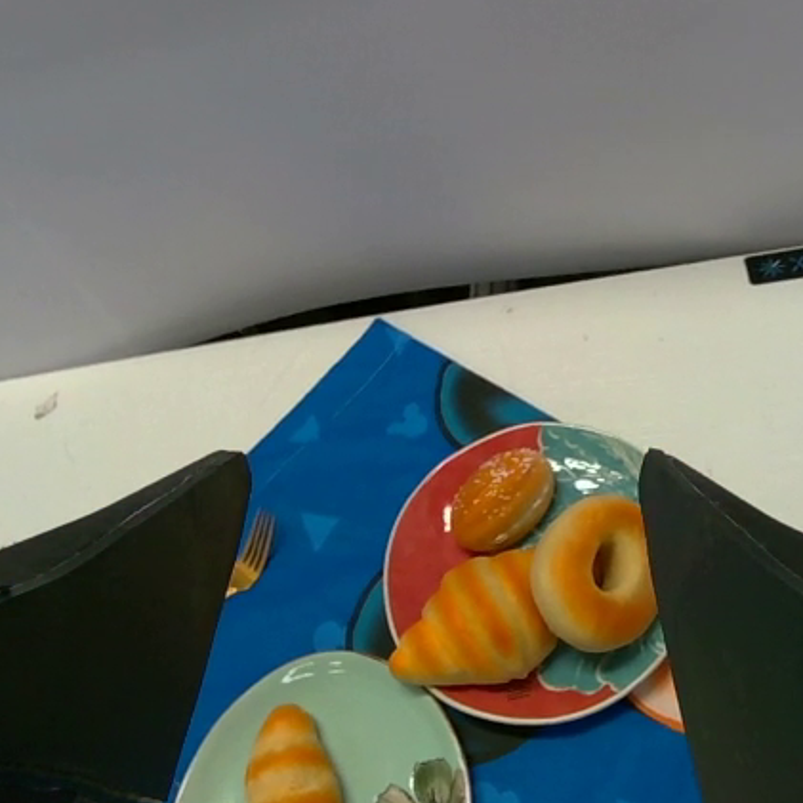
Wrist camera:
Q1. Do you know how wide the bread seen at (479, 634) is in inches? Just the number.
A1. 3.5

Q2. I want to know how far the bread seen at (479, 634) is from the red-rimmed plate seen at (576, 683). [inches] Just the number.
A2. 2.7

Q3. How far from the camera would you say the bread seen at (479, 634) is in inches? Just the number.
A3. 17.4

